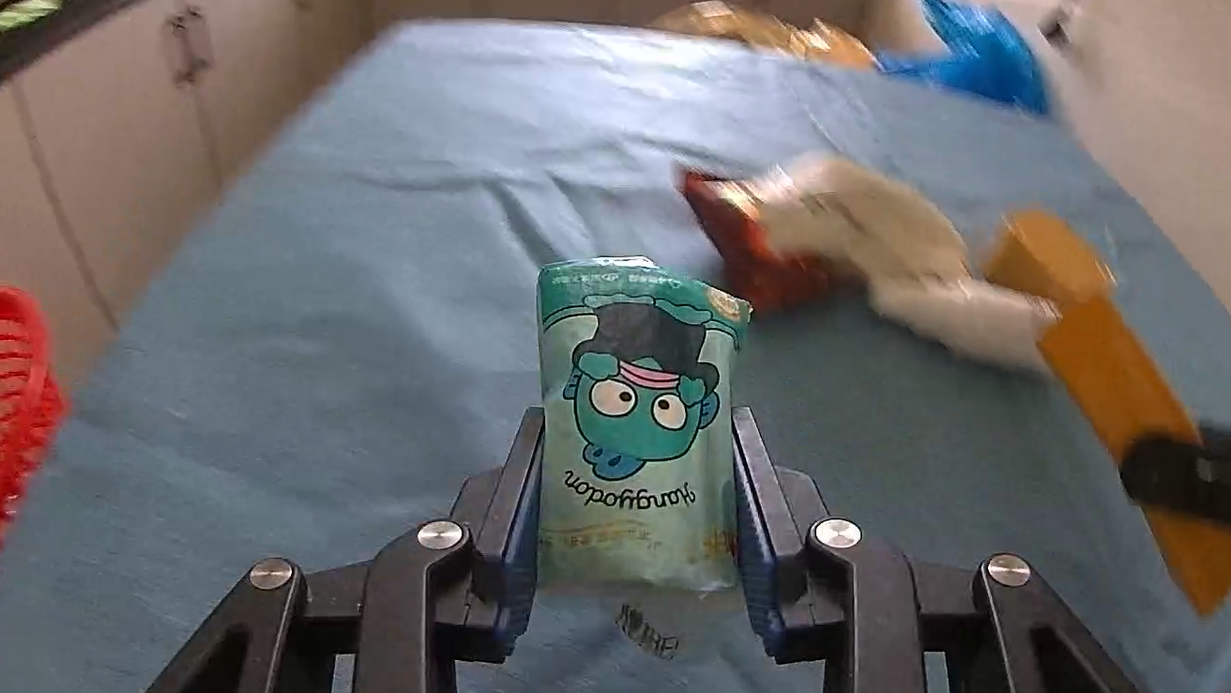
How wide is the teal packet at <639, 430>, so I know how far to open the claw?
3.6 centimeters
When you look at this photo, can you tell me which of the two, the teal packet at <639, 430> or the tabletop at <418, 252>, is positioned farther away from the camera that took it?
the tabletop
